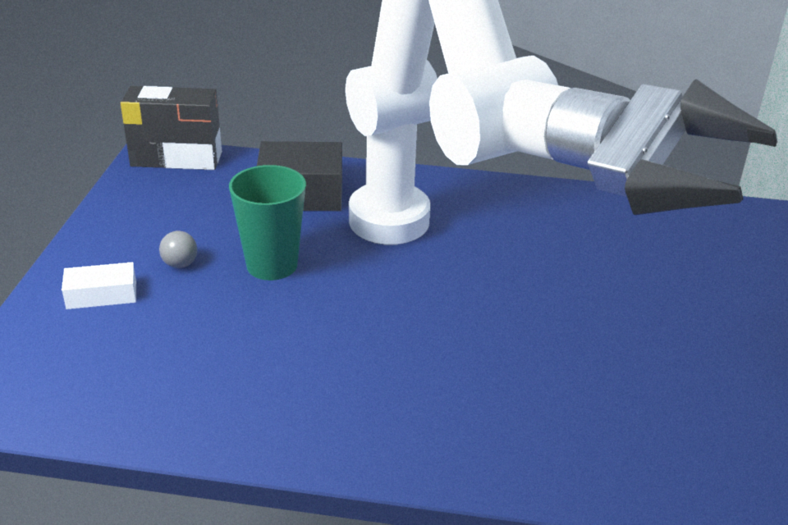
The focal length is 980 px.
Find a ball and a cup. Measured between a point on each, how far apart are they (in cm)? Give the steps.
Ball: at (178, 249), depth ≈ 110.1 cm
Cup: at (269, 221), depth ≈ 105.7 cm
Gap in the image plane ≈ 11.2 cm
Depth gap = 110.1 − 105.7 = 4.4 cm
Total distance = √(gap in the image plane² + depth gap²) = √(11.2² + 4.4²) = 12.0 cm
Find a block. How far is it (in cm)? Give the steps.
Pixel: (99, 285)
Edges: (62, 289), (135, 282)
Span in pixels = √((135 − 62)² + (289 − 282)²) = 73 px
Real span ≈ 7.7 cm
Distance = focal length × real span ÷ span in pixels = 980 × 7.7 ÷ 73 = 103.4 cm
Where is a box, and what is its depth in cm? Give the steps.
Pixel: (171, 127)
Edges: (124, 126), (219, 129)
Span in pixels = √((219 − 124)² + (129 − 126)²) = 95 px
Real span ≈ 12.2 cm
Distance = focal length × real span ÷ span in pixels = 980 × 12.2 ÷ 95 = 125.9 cm
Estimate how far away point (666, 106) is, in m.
0.717
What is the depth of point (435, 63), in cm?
364.9
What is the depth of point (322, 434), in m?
0.922
